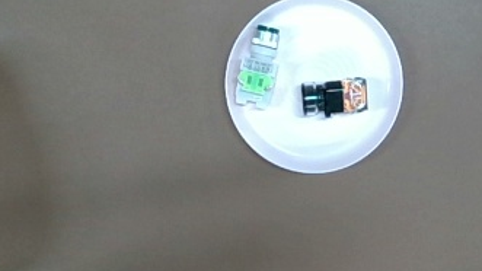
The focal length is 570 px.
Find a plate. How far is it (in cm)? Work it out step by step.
Location: (334, 41)
Endpoints: (224, 83), (402, 83)
Size in the image = 402 - 224 = 178 px
Physical size: about 18.6 cm
Distance = focal length * physical size / size in the image = 570 * 18.6 / 178 = 59.6 cm
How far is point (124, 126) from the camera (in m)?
0.61
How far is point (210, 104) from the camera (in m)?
0.61
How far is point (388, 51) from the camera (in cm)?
58.6
